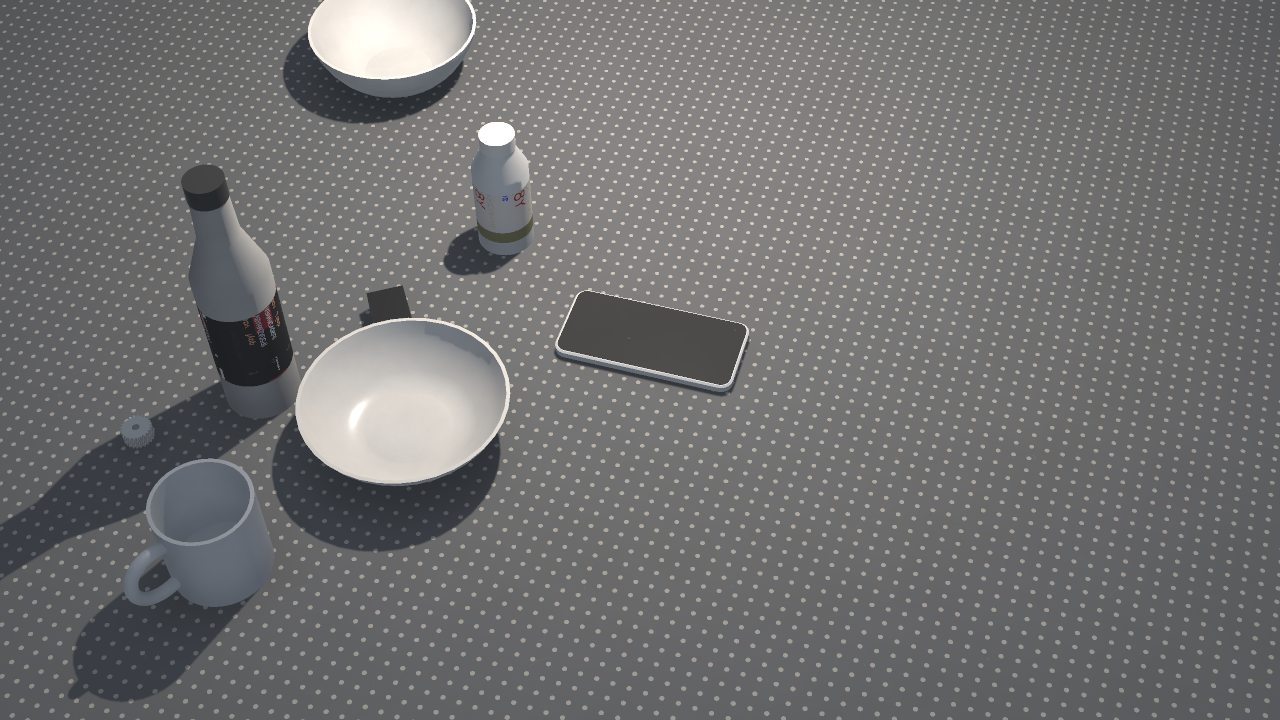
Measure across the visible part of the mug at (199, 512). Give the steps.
True span ≈ 10.4 cm
Opposite edges: (198, 604), (200, 459)
Span in the image = √((200 − 198)² + (604 − 459)²) = 145 px
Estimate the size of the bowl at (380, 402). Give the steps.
True span ≈ 16.3 cm
Opposite edges: (296, 402), (508, 402)
Span in the image = 508 − 296 = 212 px
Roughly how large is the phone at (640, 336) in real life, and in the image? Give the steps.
True span ≈ 14.9 cm
Opposite edges: (565, 320), (740, 359)
Span in the image = √((740 − 565)² + (359 − 320)²) = 179 px
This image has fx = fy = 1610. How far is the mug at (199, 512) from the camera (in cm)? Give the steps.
Depth = focal length × true span ÷ span in the image = 1610 × 10.4 ÷ 145 = 115.5 cm
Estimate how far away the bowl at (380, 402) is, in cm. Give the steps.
Depth = focal length × true span ÷ span in the image = 1610 × 16.3 ÷ 212 = 123.8 cm
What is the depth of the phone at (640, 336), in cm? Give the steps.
Depth = focal length × true span ÷ span in the image = 1610 × 14.9 ÷ 179 = 134.0 cm
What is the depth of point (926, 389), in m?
1.30
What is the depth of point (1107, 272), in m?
1.38
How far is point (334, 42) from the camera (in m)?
1.55
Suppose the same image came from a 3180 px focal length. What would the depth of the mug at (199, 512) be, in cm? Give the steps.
Depth = focal length × true span ÷ span in the image = 3180 × 10.4 ÷ 145 = 228.1 cm
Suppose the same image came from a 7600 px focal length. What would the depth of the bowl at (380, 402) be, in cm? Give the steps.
Depth = focal length × true span ÷ span in the image = 7600 × 16.3 ÷ 212 = 584.3 cm
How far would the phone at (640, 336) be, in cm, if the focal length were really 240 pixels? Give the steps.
Depth = focal length × true span ÷ span in the image = 240 × 14.9 ÷ 179 = 20.0 cm
